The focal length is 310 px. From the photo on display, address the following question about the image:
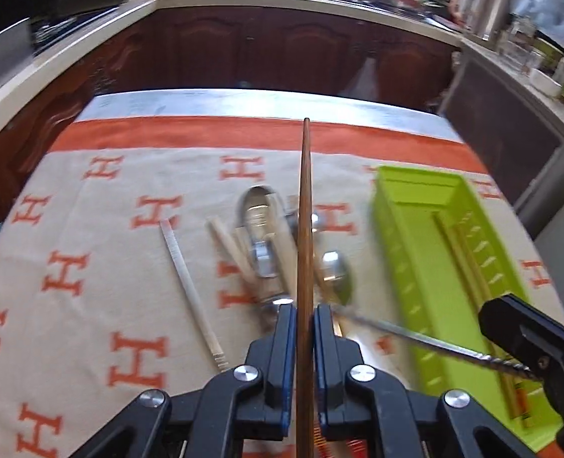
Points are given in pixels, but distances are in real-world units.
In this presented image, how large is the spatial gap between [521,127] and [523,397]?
766 mm

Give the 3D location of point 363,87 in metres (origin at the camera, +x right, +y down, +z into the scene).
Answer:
(0.282, -0.505, 0.988)

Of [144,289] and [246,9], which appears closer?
[144,289]

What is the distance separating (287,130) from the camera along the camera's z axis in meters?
0.404

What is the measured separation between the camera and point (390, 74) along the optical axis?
97.9 cm

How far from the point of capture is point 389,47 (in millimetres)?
898

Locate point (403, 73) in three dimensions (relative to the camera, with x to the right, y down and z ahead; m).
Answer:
(0.441, -0.578, 0.974)

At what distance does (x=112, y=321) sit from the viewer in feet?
0.702

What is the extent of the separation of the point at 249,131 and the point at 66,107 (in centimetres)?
41.2

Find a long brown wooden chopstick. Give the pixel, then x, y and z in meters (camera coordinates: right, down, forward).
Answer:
(305,226), at (0.012, -0.001, 0.153)

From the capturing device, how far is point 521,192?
639 mm

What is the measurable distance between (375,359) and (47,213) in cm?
35.5

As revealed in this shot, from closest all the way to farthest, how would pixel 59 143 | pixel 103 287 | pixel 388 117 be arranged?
pixel 103 287
pixel 59 143
pixel 388 117

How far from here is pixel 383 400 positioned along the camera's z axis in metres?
0.065

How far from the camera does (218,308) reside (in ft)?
0.768

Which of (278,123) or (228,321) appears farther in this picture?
(278,123)

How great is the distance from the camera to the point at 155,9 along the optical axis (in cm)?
73.2

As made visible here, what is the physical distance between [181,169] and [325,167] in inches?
6.65
